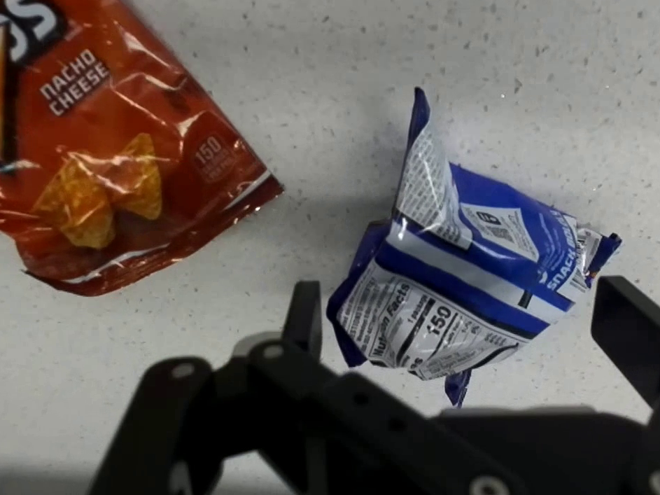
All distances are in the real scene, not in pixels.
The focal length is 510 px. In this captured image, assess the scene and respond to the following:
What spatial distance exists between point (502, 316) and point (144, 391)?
0.475 feet

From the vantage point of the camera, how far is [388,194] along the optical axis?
0.820ft

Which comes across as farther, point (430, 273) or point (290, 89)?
point (290, 89)

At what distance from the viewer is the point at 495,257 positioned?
19.0 centimetres

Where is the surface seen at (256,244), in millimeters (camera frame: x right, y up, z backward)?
(-39, 2, -278)

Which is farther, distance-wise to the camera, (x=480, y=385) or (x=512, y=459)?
(x=480, y=385)

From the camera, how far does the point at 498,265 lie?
7.51 inches

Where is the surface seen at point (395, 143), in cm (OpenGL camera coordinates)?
(3.0, 4.8, -23.3)

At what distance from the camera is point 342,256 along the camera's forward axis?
0.277 meters

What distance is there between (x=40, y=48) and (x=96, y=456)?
35.4 centimetres

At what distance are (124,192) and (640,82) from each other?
0.216m

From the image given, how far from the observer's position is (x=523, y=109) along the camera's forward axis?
0.216m

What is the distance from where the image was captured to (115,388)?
0.371m

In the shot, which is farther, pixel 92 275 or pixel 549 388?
pixel 549 388

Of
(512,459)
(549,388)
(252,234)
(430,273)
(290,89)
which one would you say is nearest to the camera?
(512,459)

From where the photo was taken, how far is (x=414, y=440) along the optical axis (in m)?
0.078

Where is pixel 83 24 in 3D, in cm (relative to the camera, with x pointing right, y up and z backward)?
(-8.9, 8.1, -19.1)

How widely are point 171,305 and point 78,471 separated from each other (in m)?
0.236

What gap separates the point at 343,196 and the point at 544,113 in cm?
9.9

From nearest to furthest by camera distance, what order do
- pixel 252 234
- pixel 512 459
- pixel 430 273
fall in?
pixel 512 459 → pixel 430 273 → pixel 252 234

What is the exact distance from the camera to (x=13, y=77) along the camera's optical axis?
0.186 m

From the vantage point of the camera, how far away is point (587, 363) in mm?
313

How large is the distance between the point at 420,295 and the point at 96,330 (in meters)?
0.230
